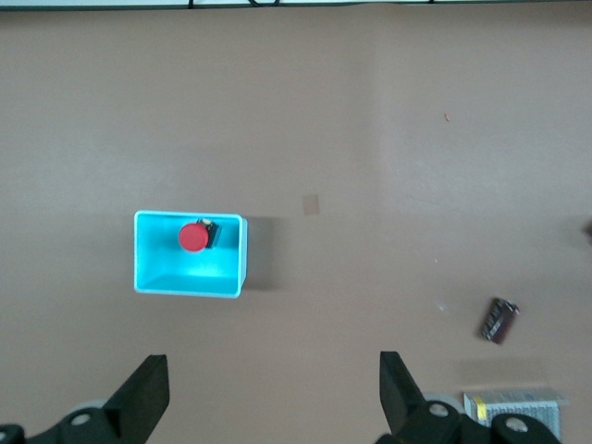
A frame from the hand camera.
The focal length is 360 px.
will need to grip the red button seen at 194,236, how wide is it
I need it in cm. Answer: 3.8 centimetres
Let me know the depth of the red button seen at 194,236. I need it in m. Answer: 0.457 metres
